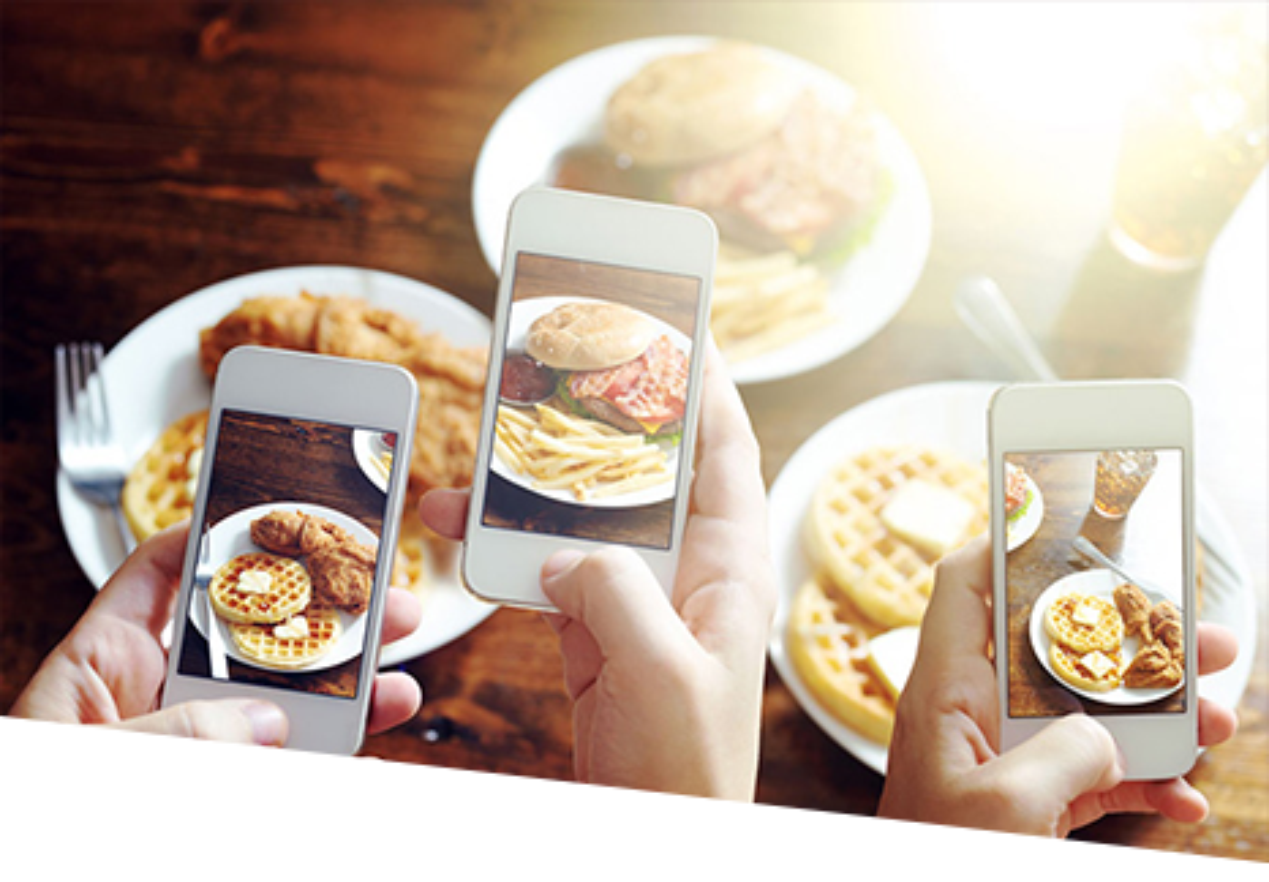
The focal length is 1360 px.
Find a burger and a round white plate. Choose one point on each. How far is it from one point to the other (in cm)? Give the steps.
Burger: pixel (750, 148), depth ≈ 79.9 cm
Round white plate: pixel (959, 436), depth ≈ 72.7 cm
Offset in the image plane ≈ 20.0 cm
Depth offset = 79.9 − 72.7 = 7.2 cm
Total distance = √(offset in the image plane² + depth offset²) = √(20.0² + 7.2²) = 21.3 cm
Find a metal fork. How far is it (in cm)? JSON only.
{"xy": [88, 431], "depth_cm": 72.8}
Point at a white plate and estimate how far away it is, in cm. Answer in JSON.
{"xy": [581, 123], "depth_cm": 81.7}
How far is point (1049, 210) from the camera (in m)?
0.79
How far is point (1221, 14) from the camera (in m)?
0.71
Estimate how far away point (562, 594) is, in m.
0.56
